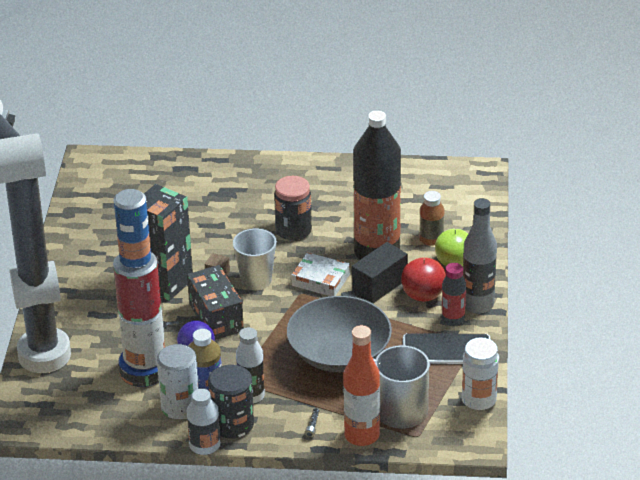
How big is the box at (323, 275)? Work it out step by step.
Real span: about 9.2 cm
Opposite edges: (296, 268), (344, 281)
Span in the image = sqrt((344 - 296)^2 + (281 - 268)^2) = 50 px
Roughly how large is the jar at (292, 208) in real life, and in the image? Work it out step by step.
Real span: about 12.3 cm
Opposite edges: (291, 176), (294, 240)
Span in the image = sqrt((294 - 291)^2 + (240 - 176)^2) = 64 px
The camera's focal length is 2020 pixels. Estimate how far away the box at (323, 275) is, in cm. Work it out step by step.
Distance from the camera = focal length * real span / span in the image = 2020 * 9.2 / 50 = 371.7 cm
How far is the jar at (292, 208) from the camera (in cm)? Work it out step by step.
Distance from the camera = focal length * real span / span in the image = 2020 * 12.3 / 64 = 388.2 cm
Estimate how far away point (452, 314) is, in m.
3.64
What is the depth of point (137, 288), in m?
3.40
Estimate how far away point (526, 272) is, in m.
5.11
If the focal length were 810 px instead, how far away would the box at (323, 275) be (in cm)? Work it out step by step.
Distance from the camera = focal length * real span / span in the image = 810 * 9.2 / 50 = 149.0 cm
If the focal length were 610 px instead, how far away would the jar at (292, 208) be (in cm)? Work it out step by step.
Distance from the camera = focal length * real span / span in the image = 610 * 12.3 / 64 = 117.2 cm
